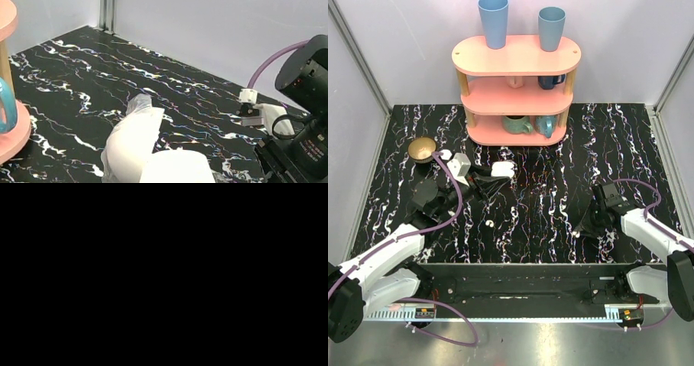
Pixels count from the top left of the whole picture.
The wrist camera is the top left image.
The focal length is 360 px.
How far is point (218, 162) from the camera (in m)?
0.571
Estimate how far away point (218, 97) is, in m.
0.724
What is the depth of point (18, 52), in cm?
74.2
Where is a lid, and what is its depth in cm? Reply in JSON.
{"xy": [126, 146], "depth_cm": 11.0}
